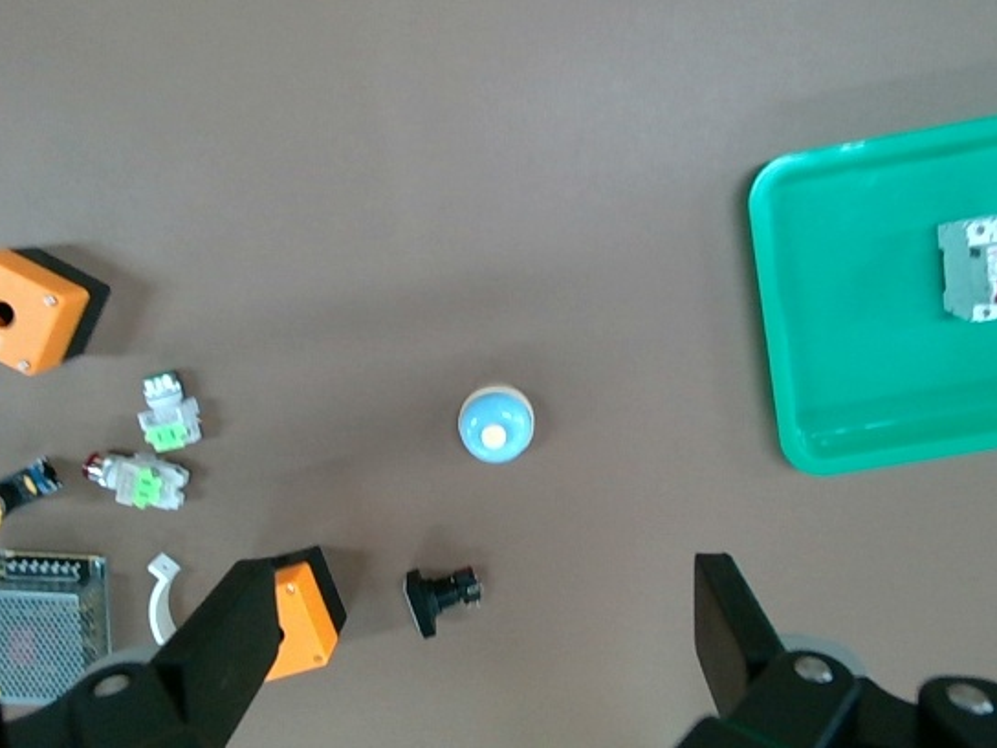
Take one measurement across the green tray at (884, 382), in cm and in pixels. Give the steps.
True span ≈ 26.3 cm
Edge pixels: (924, 131), (976, 449)
Apparent span = √((976 − 924)² + (449 − 131)²) = 322 px
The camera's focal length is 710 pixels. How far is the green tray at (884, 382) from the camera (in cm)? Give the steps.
Depth = focal length × true span ÷ apparent span = 710 × 26.3 ÷ 322 = 58.0 cm
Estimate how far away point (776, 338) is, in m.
0.569
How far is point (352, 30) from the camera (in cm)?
56.1
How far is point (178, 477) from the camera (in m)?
0.611
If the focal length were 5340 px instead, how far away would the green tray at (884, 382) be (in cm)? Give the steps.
Depth = focal length × true span ÷ apparent span = 5340 × 26.3 ÷ 322 = 436.2 cm
